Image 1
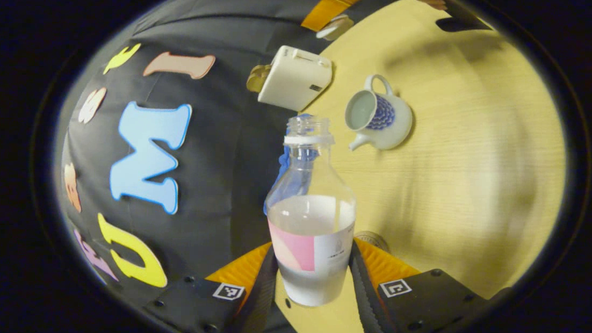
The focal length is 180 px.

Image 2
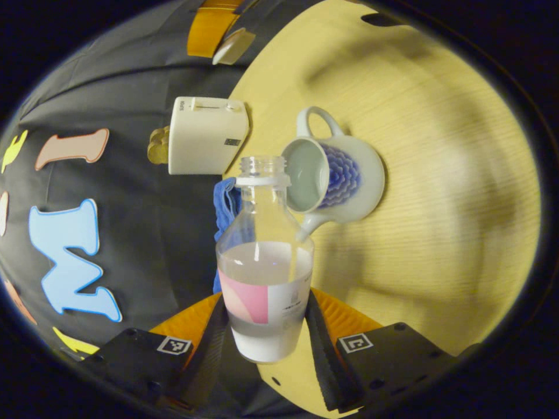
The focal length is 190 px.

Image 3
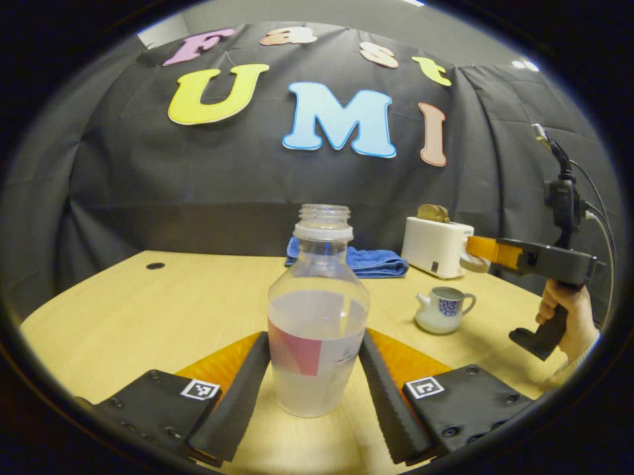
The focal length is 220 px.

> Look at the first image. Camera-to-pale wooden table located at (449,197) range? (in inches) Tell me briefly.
Its depth is about 5.0 in.
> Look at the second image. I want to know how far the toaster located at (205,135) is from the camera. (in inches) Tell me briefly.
I'd say 11.5 in.
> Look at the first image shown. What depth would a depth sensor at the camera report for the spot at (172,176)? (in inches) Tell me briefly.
It's about 16.8 in away.
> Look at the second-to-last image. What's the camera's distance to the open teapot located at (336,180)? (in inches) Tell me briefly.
Somewhere near 4.6 in.
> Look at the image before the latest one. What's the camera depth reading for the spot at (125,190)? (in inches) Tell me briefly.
Around 13.9 in.
